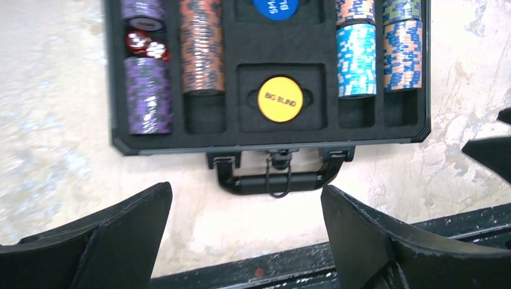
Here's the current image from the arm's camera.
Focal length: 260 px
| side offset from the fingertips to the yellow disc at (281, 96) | right by 0.031 m |
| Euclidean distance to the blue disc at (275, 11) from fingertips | 0.210 m |
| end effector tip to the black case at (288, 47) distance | 0.171 m |
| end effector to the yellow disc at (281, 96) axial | 0.147 m |
